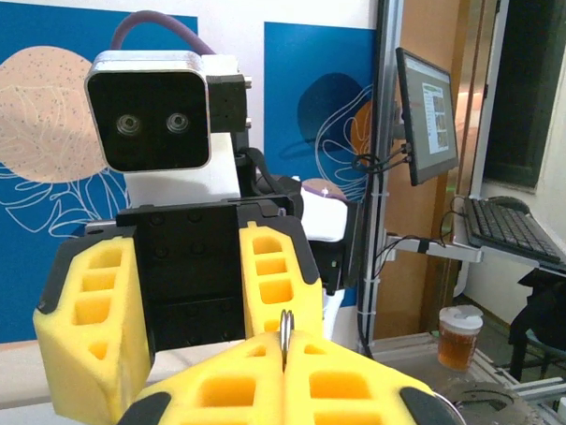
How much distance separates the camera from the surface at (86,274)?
approximately 12.1 cm

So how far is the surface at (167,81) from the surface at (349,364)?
approximately 10.9 cm

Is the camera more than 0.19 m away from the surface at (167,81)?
no

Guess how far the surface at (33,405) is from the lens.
approximately 72.5 cm

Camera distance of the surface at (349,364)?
approximately 7.3 cm

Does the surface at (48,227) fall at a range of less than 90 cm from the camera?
yes

